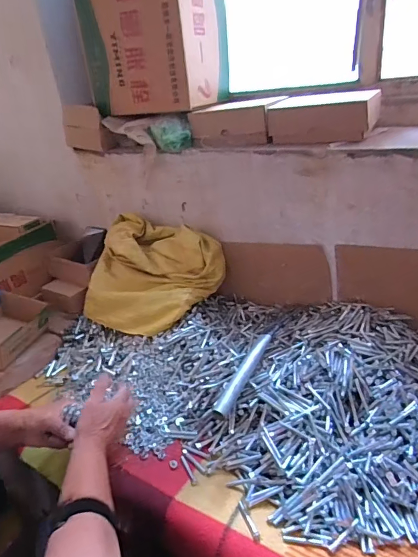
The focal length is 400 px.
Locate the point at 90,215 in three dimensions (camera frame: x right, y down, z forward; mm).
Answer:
(-320, -171, 1084)

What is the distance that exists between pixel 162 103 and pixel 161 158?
0.111 m

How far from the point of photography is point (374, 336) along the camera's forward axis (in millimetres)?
705

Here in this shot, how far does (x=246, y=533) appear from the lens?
0.539m

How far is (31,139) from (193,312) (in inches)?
29.17

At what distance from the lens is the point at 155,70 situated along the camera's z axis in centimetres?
82.7

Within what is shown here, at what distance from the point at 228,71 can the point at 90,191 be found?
1.485ft

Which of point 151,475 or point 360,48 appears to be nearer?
point 151,475

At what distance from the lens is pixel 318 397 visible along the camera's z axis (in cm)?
63.6

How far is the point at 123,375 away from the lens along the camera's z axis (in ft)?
2.701

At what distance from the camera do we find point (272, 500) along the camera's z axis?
1.889 ft

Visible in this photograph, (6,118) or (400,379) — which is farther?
(6,118)

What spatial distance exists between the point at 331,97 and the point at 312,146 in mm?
97

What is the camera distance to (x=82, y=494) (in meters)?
0.522

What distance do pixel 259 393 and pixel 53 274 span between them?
0.738 metres

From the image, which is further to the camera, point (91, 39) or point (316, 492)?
point (91, 39)

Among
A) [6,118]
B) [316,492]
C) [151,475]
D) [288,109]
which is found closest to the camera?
[316,492]

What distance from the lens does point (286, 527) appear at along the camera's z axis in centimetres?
54.0

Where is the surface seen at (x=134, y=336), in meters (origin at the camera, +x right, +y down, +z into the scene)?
(-0.164, 0.128, 0.880)

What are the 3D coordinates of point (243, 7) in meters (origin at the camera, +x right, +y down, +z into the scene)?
(0.075, -0.582, 0.861)

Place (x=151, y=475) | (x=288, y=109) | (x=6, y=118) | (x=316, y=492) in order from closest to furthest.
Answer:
(x=316, y=492), (x=151, y=475), (x=288, y=109), (x=6, y=118)

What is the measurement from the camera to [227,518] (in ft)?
1.844

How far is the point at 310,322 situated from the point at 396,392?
0.209m
